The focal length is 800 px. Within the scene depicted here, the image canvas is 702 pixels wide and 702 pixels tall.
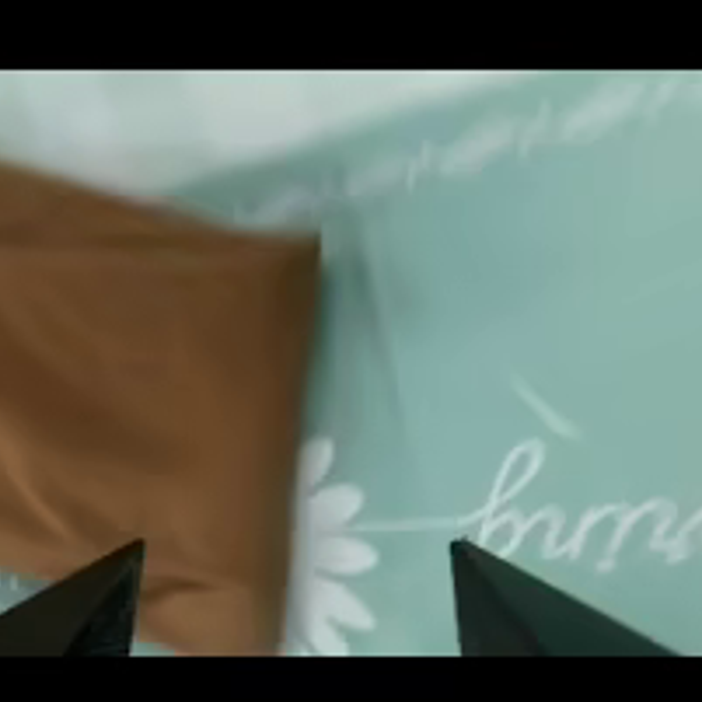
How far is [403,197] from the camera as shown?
265 millimetres

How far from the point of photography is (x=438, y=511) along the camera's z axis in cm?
26.9

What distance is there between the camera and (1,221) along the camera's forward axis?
1.050ft

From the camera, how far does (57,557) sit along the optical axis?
1.088ft

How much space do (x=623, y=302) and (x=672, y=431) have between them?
0.04 metres

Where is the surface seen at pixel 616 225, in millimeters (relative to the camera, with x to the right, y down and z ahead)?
(76, -36, 240)

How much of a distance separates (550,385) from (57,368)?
19.2cm

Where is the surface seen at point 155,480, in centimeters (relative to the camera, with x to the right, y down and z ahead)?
(-7.7, 5.1, 30.9)

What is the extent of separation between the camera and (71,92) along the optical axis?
12.40 inches

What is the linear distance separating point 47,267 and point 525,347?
18.8 cm

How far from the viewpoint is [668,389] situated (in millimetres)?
235

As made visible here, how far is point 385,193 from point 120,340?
118mm

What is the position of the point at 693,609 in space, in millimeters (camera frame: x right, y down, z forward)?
(99, 75, 237)

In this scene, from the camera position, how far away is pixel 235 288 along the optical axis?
0.928 ft

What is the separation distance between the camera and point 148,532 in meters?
0.31

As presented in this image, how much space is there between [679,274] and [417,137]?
0.09 metres

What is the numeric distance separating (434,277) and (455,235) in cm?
1.5

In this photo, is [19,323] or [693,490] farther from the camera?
[19,323]

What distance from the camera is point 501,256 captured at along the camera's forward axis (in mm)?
254
